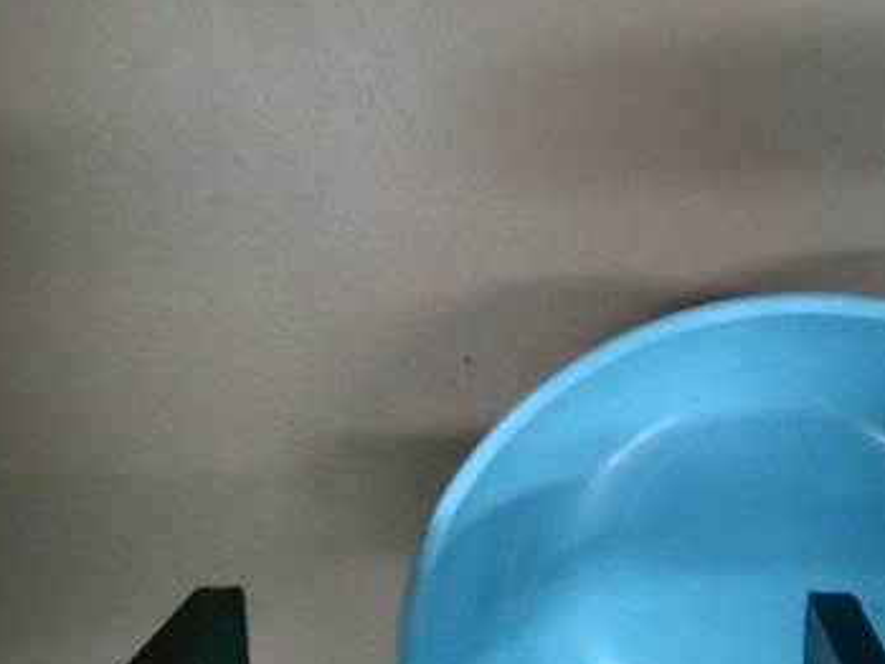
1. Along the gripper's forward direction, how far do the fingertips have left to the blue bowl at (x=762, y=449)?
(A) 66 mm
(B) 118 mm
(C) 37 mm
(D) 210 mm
C
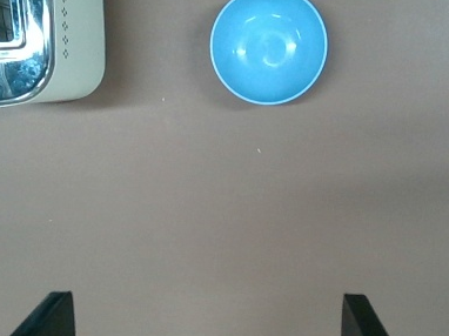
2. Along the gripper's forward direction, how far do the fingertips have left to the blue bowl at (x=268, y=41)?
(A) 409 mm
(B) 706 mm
A
